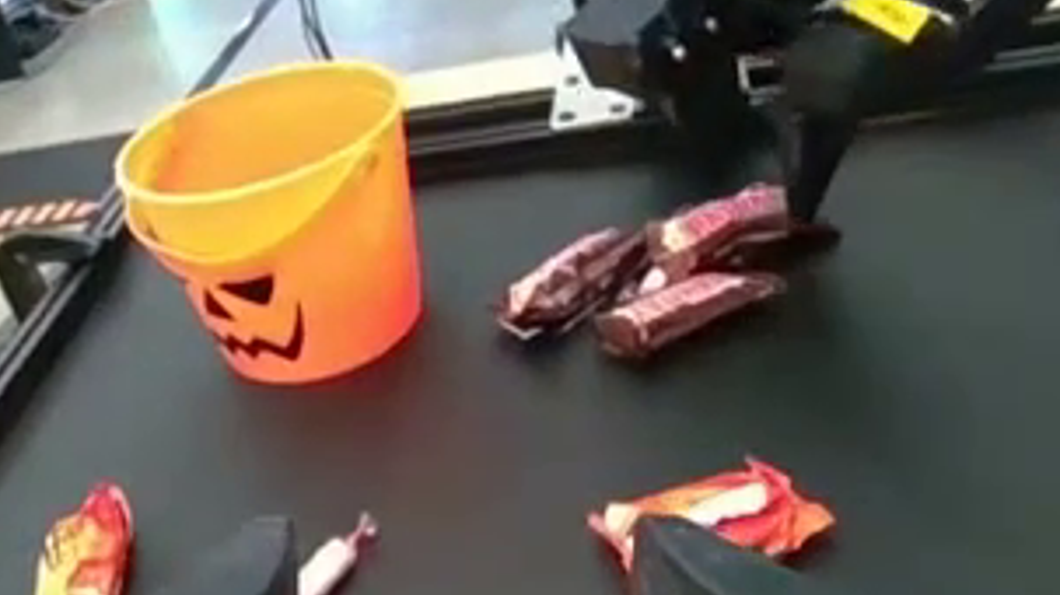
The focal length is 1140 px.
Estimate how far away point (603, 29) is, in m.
0.494
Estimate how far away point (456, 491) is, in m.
0.479
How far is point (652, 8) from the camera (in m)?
0.477
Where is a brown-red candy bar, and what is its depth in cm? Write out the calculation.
Location: (669, 313)
Edges: (602, 345), (766, 276)
Size in pixels = sqrt((766 - 602)^2 + (345 - 276)^2) = 178 px
Actual size: about 8.4 cm
Distance from the camera = focal length * actual size / size in pixels = 1140 * 8.4 / 178 = 53.8 cm
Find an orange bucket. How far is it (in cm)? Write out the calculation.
Location: (278, 250)
Edges: (158, 259), (409, 196)
Size in pixels = sqrt((409 - 158)^2 + (259 - 196)^2) = 259 px
Actual size: about 12.4 cm
Distance from the camera = focal length * actual size / size in pixels = 1140 * 12.4 / 259 = 54.6 cm
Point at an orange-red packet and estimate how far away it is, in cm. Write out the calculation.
Location: (746, 502)
Edges: (589, 519), (823, 504)
Size in pixels = sqrt((823 - 589)^2 + (519 - 504)^2) = 234 px
Actual size: about 8.4 cm
Distance from the camera = focal length * actual size / size in pixels = 1140 * 8.4 / 234 = 40.9 cm
